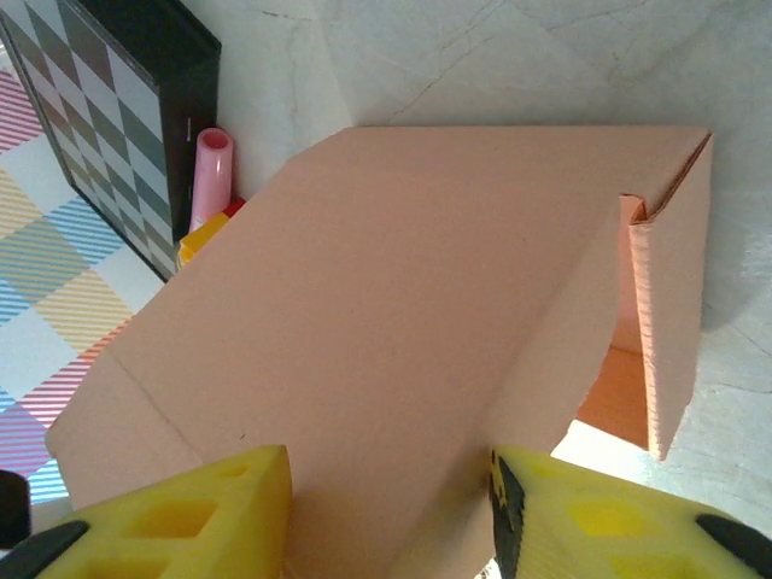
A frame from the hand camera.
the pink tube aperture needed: 2.4 cm
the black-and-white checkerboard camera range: 30.9 cm
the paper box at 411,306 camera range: 11.8 cm
